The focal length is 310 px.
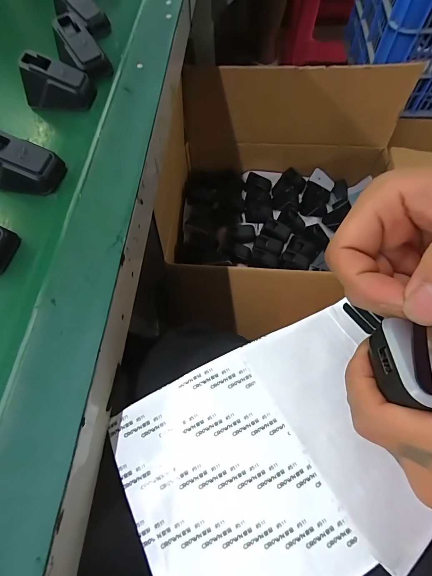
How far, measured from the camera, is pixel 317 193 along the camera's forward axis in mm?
785

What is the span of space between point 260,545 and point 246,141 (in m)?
0.784

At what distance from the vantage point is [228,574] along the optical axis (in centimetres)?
20.0

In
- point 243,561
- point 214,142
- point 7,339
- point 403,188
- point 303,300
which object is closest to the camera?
point 403,188

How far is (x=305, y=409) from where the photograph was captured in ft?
0.784

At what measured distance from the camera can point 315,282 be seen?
0.597m

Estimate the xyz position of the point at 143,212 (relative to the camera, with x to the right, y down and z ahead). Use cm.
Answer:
(-6.9, -7.2, 29.3)

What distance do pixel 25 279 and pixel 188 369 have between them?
0.153m

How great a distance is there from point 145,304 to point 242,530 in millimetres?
831

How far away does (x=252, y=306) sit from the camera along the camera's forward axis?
0.617m

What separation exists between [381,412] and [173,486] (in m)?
0.161

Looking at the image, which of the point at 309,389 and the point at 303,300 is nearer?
the point at 309,389

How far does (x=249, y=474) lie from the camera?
21.9 centimetres

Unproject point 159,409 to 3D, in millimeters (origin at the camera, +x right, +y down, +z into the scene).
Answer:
(-44, 95, 238)

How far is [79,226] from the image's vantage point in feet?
0.875

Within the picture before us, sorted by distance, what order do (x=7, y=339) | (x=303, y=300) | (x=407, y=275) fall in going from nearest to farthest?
(x=407, y=275) < (x=7, y=339) < (x=303, y=300)

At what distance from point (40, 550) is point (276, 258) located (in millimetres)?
623

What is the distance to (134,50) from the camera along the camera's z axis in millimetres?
376

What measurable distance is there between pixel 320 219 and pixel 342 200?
12.2cm

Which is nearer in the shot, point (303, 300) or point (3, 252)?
point (3, 252)

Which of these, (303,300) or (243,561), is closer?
(243,561)

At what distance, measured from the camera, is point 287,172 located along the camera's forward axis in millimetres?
804

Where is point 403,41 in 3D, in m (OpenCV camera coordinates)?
(0.386, -0.507, 0.632)
